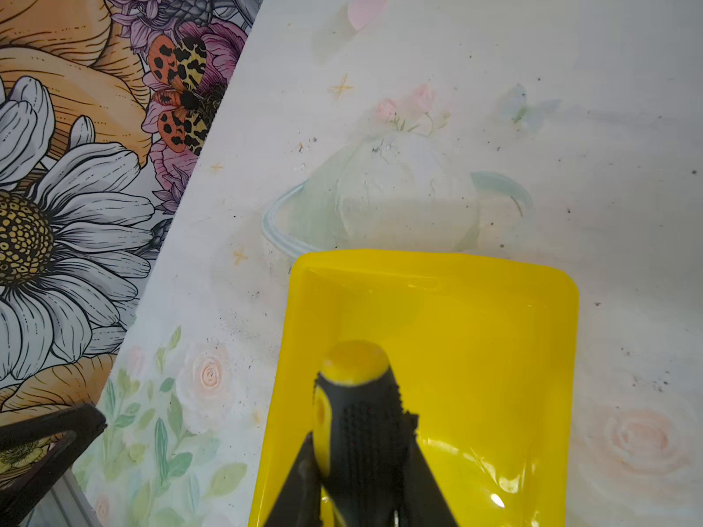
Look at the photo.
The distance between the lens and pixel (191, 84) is 46.5 cm.
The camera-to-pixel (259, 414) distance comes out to 30.0 cm.
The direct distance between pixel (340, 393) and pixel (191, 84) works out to 54.0 cm.
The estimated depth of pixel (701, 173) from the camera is 18.9 cm.
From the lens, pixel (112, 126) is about 40.5 cm away.
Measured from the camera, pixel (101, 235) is 42.7 cm away.
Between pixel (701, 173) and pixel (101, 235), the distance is 62.5 cm.
